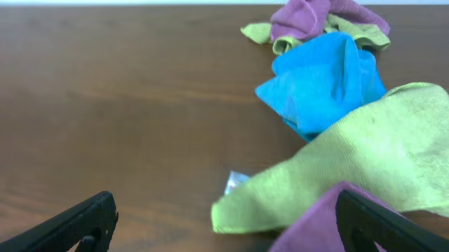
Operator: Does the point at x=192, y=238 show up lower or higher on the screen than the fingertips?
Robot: lower
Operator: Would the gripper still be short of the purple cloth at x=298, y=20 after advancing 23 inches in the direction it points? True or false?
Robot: false
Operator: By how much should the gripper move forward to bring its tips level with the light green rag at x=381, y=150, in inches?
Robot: 4 inches
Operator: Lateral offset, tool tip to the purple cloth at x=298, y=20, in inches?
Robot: right 4 inches
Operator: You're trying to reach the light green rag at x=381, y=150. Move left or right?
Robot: right
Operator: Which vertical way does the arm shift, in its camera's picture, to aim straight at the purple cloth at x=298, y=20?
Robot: up
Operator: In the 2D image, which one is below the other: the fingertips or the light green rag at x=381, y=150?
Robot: the fingertips
